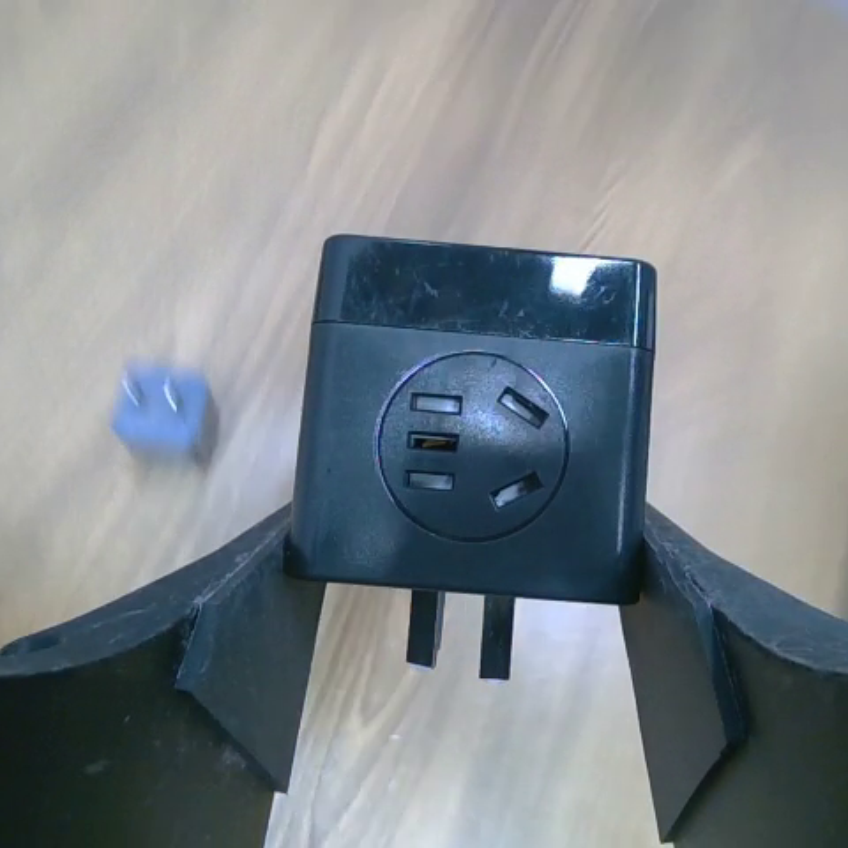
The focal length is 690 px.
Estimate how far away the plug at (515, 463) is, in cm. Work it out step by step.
True size: about 5.7 cm
Opposite edges: (299, 445), (646, 475)
Apparent size = sqrt((646 - 299)^2 + (475 - 445)^2) = 348 px
Depth = focal length * true size / apparent size = 690 * 5.7 / 348 = 11.3 cm
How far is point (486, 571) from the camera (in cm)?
11.1
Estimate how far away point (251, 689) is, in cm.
10.0
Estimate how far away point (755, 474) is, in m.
0.340
